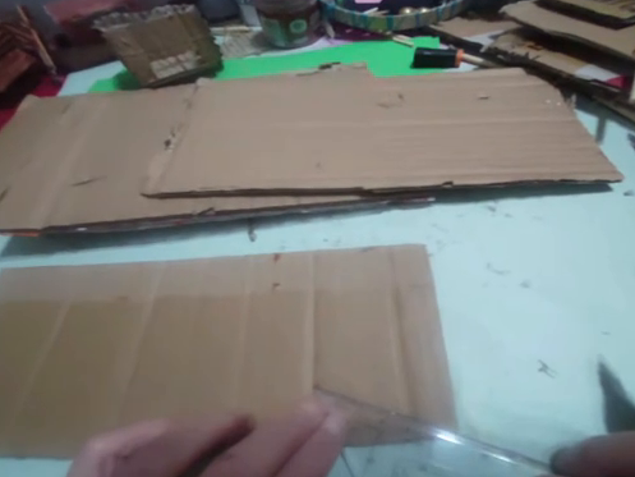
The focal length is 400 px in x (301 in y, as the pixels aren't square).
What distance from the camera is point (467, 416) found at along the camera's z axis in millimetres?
151

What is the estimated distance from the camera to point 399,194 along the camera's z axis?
8.65 inches

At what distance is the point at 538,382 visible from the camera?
15.5 centimetres

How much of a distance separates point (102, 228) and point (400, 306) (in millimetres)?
177

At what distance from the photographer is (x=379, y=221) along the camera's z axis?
8.98 inches

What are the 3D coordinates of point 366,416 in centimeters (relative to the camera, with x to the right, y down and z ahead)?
(2.0, 9.5, 15.6)

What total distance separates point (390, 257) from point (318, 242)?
0.046 m

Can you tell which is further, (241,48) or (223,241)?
(241,48)

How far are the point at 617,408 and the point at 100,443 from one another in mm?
189

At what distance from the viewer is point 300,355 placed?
179 millimetres

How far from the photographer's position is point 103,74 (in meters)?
0.422

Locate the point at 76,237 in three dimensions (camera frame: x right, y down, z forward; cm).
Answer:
(-15.5, 0.0, 26.9)

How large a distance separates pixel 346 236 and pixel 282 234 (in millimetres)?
38

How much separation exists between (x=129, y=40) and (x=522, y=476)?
1.443ft

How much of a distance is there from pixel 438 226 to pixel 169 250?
0.158m

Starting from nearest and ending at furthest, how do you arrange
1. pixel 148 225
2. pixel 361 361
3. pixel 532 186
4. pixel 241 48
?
1. pixel 361 361
2. pixel 532 186
3. pixel 148 225
4. pixel 241 48

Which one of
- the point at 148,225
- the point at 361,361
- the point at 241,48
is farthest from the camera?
the point at 241,48

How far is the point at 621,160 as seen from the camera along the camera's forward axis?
22.3 cm

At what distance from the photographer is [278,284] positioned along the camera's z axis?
0.204m

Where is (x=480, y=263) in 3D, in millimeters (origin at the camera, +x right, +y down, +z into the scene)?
(83, 17, 197)

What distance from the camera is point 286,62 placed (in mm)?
373

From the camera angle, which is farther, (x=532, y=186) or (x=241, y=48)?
(x=241, y=48)
